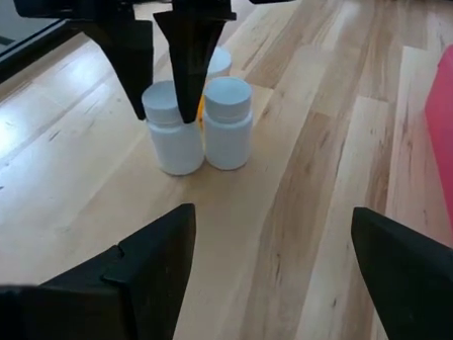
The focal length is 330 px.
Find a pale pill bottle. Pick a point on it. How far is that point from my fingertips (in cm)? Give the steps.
Where the fingertips would meet: pixel (279, 224), depth ≈ 11.0 cm
Pale pill bottle: pixel (176, 137), depth ≈ 24.7 cm
Ahead = object depth - fingertip depth = 24.7 - 11.0 = 13.7 cm
Right of the fingertips ≈ -6.5 cm
Down from the fingertips ≈ -4.1 cm
Straight-line distance = sqrt(ahead^2 + right^2 + down^2) = sqrt(13.7^2 + (-6.5)^2 + (-4.1)^2) = 15.7 cm
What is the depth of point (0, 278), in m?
0.213
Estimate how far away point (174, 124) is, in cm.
24.1
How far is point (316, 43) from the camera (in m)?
0.443
